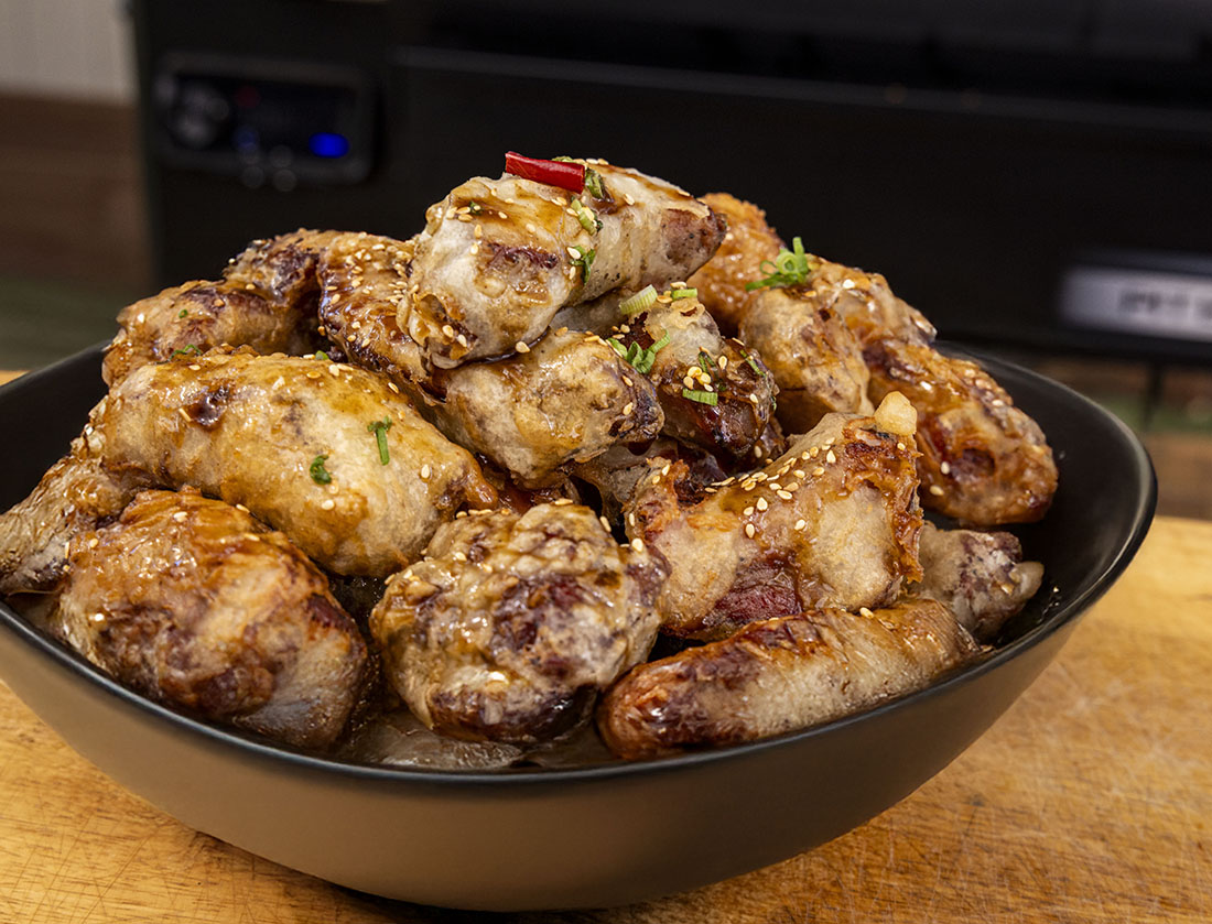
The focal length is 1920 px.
(1) How far back from the lens is the spot at (816, 591)? Measure in centimetres.
Solution: 41.8 centimetres
(2) Assess if the appliance control panel at pixel (264, 119) is at a larger distance from the camera than the chopped green onion at pixel (786, 268). Answer yes or no.
Solution: yes
(3) how far away is the spot at (814, 163) from the camera in this shot
Measure in centimetres.
Solution: 93.9 centimetres
(4) How far off is the chopped green onion at pixel (786, 268) from the appliance control panel at pixel (264, 119)? Measure in centimetres.
Solution: 55.1 centimetres
